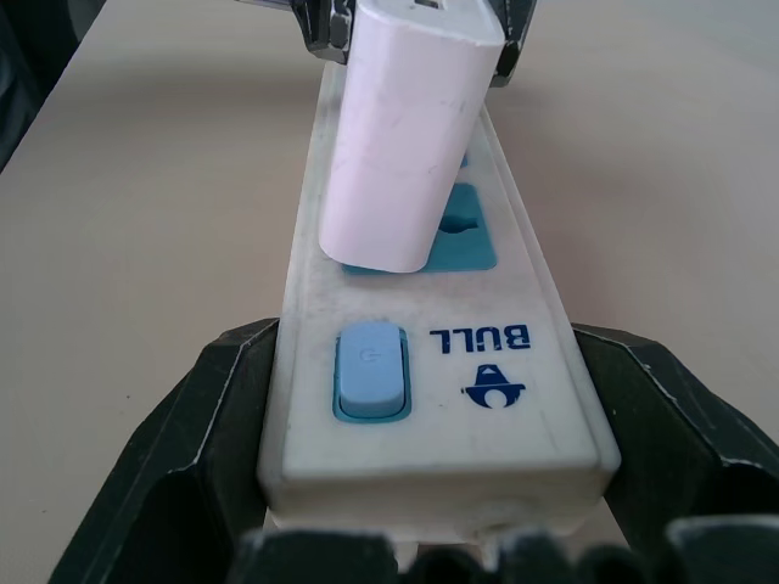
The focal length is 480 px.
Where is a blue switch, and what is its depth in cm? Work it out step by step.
Position in the image: (370, 365)
Opposite edges: (335, 371), (407, 371)
Span in pixels = 407 − 335 = 72 px
True span ≈ 1.2 cm
Distance from the camera = focal length × true span / span in pixels = 480 × 1.2 / 72 = 8.0 cm
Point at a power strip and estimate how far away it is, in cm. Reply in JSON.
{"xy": [420, 329], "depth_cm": 8.8}
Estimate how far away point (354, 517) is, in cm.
7.6
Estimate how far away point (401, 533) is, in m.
0.080
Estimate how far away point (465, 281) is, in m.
0.096
